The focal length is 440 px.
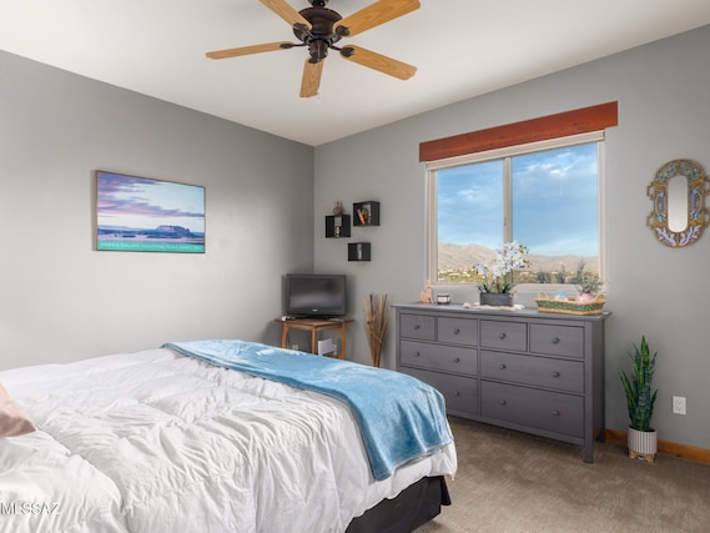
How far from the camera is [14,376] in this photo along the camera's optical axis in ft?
6.90

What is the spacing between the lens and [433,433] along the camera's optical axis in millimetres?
1980

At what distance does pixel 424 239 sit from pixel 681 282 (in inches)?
78.7

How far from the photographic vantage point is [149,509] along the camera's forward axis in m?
1.12

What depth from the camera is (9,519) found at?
95cm

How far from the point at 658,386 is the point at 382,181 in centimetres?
287

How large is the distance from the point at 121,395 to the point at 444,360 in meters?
2.29

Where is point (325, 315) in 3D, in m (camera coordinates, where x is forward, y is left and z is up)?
(4.72, 0.32, -0.52)

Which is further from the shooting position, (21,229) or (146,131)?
(146,131)

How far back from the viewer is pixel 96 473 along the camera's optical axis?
116 cm

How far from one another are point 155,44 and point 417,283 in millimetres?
2845

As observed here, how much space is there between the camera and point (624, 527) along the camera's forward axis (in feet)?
6.85

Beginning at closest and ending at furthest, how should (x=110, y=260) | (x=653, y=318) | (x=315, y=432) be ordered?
(x=315, y=432), (x=653, y=318), (x=110, y=260)

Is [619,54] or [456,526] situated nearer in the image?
[456,526]

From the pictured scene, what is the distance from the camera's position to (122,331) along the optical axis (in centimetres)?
358

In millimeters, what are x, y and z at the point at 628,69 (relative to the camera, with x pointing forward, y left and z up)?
(3084, -1886, 1362)

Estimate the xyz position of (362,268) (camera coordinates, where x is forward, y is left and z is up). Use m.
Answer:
(4.71, -0.08, -0.03)

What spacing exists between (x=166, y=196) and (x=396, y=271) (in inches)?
87.6

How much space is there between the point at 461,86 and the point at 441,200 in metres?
1.02

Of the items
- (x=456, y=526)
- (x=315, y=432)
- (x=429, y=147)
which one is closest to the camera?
(x=315, y=432)

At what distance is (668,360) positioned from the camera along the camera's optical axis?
9.57ft

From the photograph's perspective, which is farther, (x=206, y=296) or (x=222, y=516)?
(x=206, y=296)

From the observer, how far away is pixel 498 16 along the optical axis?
8.56 ft
